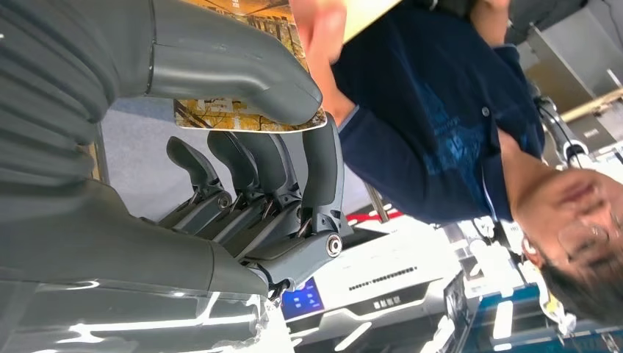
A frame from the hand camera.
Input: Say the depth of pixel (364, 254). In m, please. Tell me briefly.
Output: 3.05 m or so.
